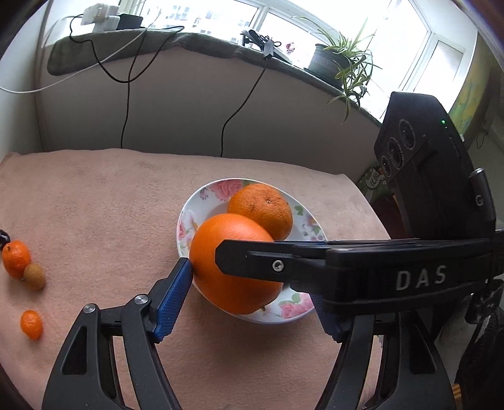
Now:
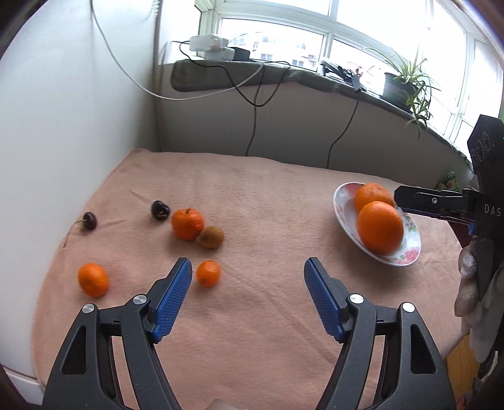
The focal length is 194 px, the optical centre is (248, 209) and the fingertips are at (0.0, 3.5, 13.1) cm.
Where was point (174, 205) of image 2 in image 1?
[15, 230]
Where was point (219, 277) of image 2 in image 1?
[43, 328]
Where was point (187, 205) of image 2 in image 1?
[24, 230]
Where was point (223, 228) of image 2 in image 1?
[47, 262]
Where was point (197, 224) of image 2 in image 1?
[17, 263]
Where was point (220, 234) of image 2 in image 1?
[37, 274]
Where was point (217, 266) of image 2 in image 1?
[38, 316]
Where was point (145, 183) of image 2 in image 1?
[3, 200]
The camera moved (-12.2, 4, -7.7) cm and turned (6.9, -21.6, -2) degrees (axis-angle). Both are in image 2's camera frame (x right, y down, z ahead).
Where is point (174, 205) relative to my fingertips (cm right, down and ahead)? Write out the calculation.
Same point in image 1: (15, 230)
Lens distortion: too large to triangulate
Depth ≈ 26.6 cm
Right of the camera ≈ -10.7 cm
Down from the camera ≈ -0.6 cm
From the fingertips = (right, down, depth) - fingertips = (-10.7, -0.6, 26.6) - (0.0, 3.5, 13.1) = (-10.7, -4.1, 13.5) cm
Between the fingers? no
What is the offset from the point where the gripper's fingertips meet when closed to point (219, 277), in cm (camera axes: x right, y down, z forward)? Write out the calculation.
Same point in image 1: (43, 328)
Lens distortion: too large to triangulate
Depth ≈ 19.6 cm
Right of the camera ≈ -3.1 cm
Down from the camera ≈ 7.1 cm
From the fingertips = (right, down, depth) - fingertips = (-3.1, 7.1, 19.6) - (0.0, 3.5, 13.1) = (-3.1, 3.6, 6.5) cm
Between the fingers? no
